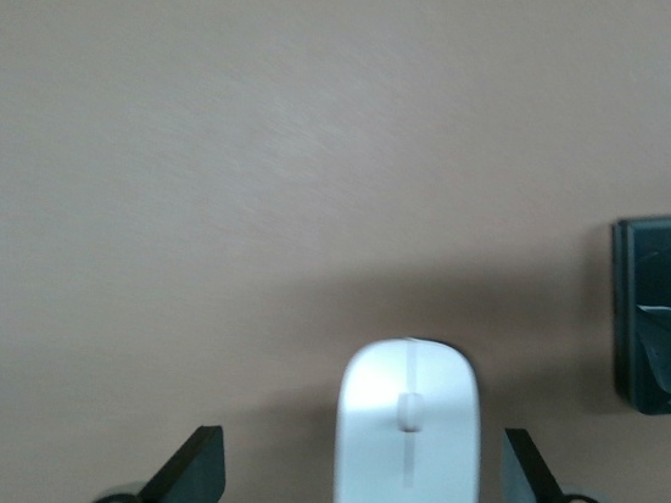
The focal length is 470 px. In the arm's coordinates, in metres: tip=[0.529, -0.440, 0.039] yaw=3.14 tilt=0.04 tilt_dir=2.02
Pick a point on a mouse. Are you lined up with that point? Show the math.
Mouse: pixel (407, 420)
Where the gripper would land: (367, 399)
Gap right in the image ≈ 0.017 m
Gap up in the image ≈ -0.009 m
Image right, in the arm's axes = (cos(yaw), sin(yaw)) = (cos(3.14), sin(3.14)) = (-1.000, 0.002)
Image up, in the arm's axes = (-sin(yaw), cos(yaw)) = (-0.002, -1.000)
Move = gap right · image right + gap up · image up = 0.017 · (-1.000, 0.002) + (-0.009) · (-0.002, -1.000) = (-0.017, 0.009) m
New position = tip + move = (0.529, -0.440) + (-0.017, 0.009) = (0.512, -0.431) m
Length of the move = √((-0.017)² + 0.009²) = 0.019 m
Lined up (within 0.02 m)? 0.019 < 0.02, so yes
